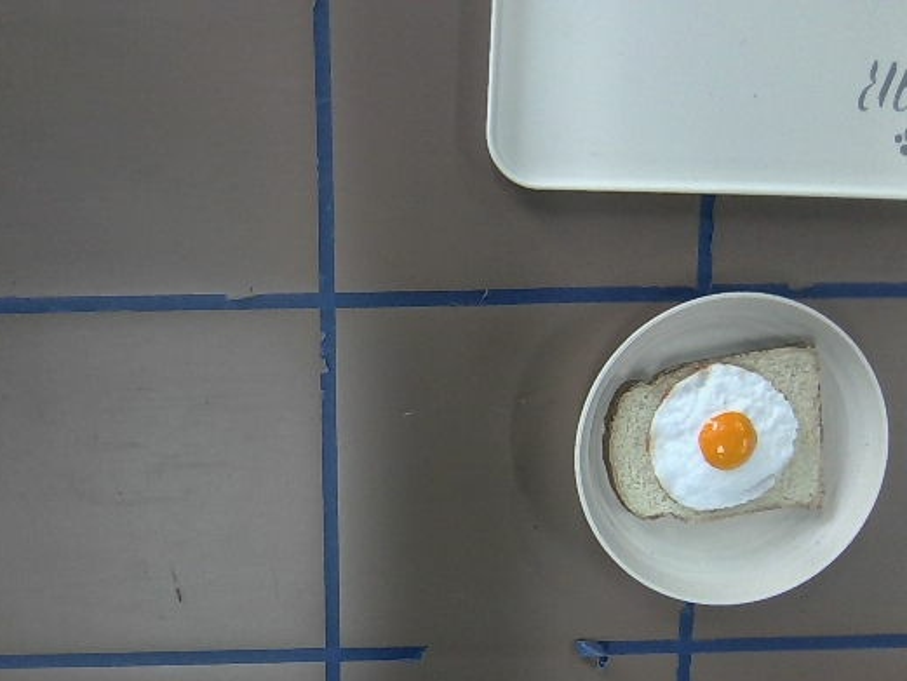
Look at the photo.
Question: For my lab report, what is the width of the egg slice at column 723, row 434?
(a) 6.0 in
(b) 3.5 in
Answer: (b)

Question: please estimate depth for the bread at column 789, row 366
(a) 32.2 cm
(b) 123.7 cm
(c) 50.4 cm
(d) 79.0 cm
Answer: (c)

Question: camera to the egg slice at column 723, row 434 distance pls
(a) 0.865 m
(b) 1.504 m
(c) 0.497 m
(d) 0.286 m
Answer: (c)

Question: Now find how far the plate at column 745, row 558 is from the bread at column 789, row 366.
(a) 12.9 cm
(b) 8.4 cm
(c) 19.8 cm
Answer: (a)

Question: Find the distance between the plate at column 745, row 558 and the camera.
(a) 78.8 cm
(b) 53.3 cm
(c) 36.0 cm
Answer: (b)

